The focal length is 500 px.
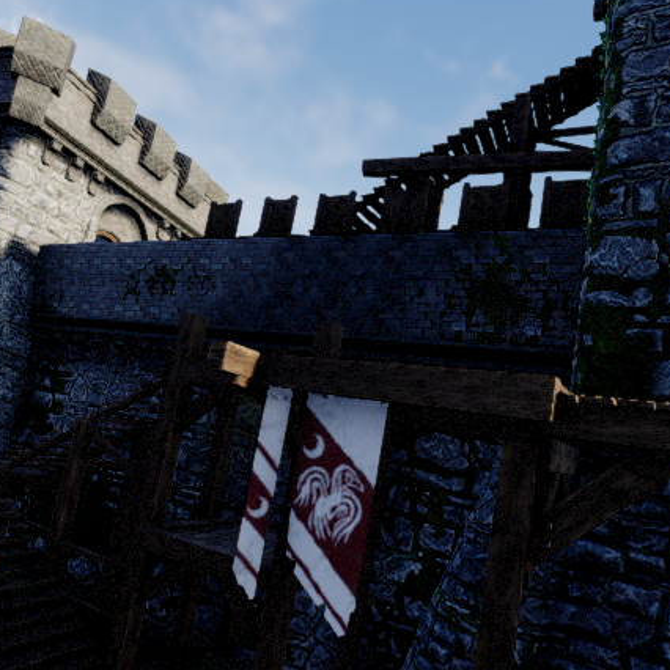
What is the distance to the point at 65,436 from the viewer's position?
36.7ft

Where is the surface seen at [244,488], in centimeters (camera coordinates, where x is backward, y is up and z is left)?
(-1256, -388, 224)

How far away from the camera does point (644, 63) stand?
792 cm

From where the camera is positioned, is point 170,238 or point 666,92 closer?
point 666,92

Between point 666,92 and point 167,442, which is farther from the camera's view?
point 167,442

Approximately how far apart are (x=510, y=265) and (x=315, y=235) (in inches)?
227

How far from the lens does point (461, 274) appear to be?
1077cm

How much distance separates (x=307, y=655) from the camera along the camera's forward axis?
10680 millimetres

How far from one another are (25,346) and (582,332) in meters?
17.4

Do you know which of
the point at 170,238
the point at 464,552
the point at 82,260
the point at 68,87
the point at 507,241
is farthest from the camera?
the point at 170,238

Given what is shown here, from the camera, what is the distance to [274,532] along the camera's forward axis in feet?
35.5

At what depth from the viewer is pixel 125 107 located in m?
20.3

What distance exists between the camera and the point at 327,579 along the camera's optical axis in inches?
225

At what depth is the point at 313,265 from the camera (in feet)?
41.7

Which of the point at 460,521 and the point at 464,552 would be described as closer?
the point at 464,552

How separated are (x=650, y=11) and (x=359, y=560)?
9.42 metres

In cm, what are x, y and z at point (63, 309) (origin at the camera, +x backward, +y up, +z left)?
(-1698, 77, 871)

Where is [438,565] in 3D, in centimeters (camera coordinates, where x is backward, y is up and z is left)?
(-988, -473, -213)

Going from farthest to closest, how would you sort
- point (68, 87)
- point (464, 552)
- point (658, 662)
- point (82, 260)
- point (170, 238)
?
point (170, 238) → point (68, 87) → point (82, 260) → point (464, 552) → point (658, 662)

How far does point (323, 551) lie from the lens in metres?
5.82

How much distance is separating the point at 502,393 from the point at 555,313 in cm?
565

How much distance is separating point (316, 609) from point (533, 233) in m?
9.36

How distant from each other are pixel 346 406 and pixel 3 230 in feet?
52.8
